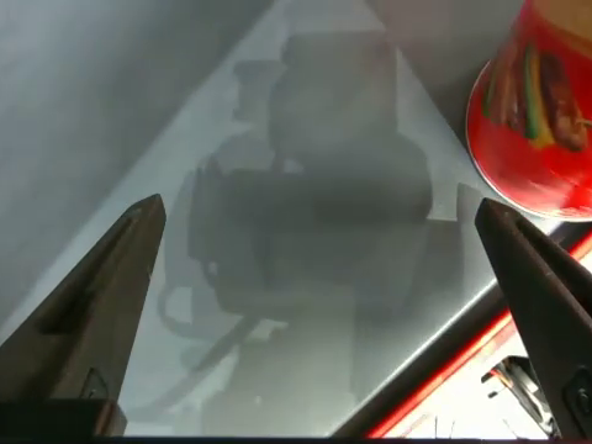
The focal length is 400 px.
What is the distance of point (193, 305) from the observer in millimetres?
173

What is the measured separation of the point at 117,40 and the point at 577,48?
18.7 cm

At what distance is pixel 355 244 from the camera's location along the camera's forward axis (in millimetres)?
157

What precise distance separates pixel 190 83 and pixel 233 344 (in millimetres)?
115

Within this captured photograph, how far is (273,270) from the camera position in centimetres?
16.5

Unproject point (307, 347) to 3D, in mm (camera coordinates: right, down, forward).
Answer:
(5, 50, 160)

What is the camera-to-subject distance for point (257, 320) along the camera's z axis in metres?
0.166

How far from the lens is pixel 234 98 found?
17.3cm

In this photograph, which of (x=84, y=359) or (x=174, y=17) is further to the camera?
(x=174, y=17)

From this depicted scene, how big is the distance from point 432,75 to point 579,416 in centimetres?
11.9

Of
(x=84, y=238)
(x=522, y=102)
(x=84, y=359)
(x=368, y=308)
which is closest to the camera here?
(x=84, y=359)

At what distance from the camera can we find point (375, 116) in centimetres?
15.8

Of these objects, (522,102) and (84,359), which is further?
(522,102)

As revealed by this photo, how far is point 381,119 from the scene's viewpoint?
0.157m

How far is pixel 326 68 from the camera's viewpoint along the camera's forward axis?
164 millimetres

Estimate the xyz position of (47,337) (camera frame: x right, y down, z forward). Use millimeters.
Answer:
(-47, 22, 76)

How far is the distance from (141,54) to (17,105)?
0.074 m

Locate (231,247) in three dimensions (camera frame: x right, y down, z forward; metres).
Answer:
(-0.027, 0.011, 0.170)

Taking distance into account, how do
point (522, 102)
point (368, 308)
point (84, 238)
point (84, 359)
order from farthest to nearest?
1. point (84, 238)
2. point (368, 308)
3. point (522, 102)
4. point (84, 359)

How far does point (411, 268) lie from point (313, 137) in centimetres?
6.4

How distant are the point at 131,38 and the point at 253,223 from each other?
10.6cm

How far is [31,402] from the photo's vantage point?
0.208 ft

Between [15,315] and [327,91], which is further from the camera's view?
[15,315]
